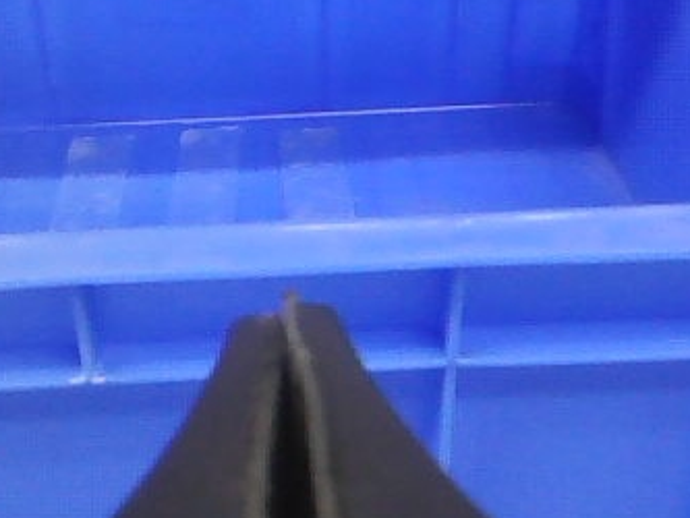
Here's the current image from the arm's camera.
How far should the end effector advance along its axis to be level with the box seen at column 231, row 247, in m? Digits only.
0.058
